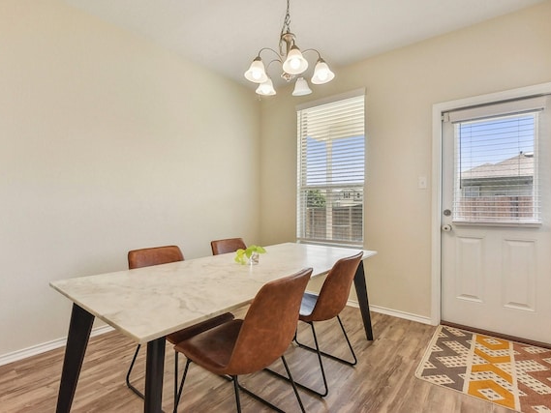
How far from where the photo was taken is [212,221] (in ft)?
11.4

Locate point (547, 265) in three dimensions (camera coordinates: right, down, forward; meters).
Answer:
(2.08, 0.45, 2.36)

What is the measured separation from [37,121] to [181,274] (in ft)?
5.39

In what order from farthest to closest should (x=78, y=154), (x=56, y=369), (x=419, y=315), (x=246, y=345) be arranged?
(x=419, y=315)
(x=78, y=154)
(x=56, y=369)
(x=246, y=345)

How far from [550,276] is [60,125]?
12.9ft

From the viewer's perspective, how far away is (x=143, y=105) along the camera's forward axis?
2.81 metres

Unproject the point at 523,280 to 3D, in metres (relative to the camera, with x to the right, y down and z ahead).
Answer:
(1.97, 0.59, 2.45)

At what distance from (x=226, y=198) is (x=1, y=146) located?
207 cm

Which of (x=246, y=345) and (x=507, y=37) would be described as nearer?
(x=246, y=345)

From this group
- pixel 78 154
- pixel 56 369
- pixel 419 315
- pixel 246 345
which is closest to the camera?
pixel 246 345

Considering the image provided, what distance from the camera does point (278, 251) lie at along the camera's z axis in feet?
8.11

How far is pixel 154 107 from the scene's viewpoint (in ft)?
9.51

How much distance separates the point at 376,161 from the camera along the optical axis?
3134mm

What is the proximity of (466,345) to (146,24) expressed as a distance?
3727 millimetres

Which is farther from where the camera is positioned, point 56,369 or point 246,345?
point 56,369

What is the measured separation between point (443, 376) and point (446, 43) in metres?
2.71

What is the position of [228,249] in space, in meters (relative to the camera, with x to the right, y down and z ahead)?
(-0.41, 0.37, 2.63)

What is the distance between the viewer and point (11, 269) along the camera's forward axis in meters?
2.10

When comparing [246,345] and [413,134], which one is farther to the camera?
[413,134]

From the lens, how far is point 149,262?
6.63 feet

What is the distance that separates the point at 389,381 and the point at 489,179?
1843mm

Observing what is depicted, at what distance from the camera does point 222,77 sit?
11.7 feet

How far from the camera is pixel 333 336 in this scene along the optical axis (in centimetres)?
255
